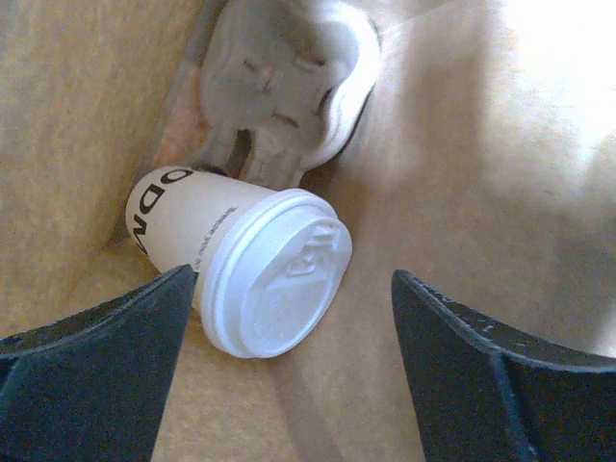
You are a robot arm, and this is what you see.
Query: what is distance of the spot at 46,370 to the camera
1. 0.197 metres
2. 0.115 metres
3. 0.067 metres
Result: 3. 0.067 metres
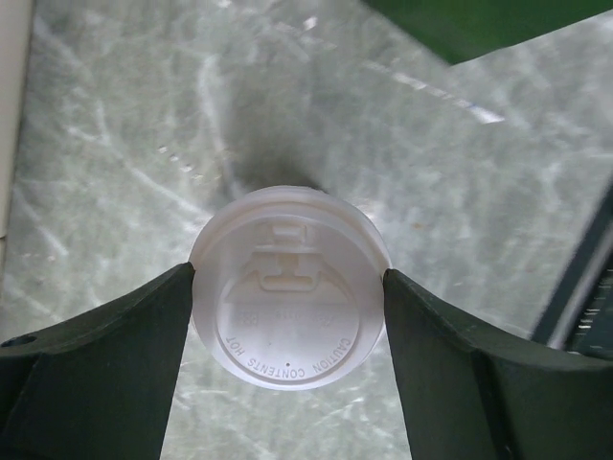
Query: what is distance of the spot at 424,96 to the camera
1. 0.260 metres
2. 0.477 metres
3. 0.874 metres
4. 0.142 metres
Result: 1. 0.260 metres
